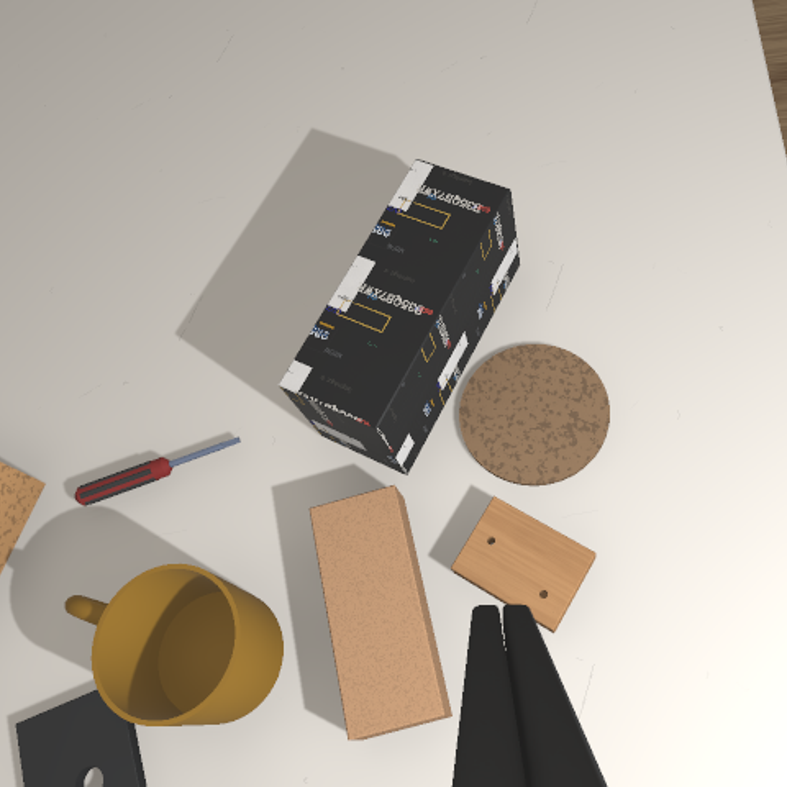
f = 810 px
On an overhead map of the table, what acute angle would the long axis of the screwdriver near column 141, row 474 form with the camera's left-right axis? 16 degrees
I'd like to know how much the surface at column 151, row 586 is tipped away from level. 88 degrees
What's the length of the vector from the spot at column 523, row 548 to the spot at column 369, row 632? 9.0 cm
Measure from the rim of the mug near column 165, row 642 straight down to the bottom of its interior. 5.9 cm
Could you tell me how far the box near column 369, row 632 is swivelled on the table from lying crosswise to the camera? 78 degrees
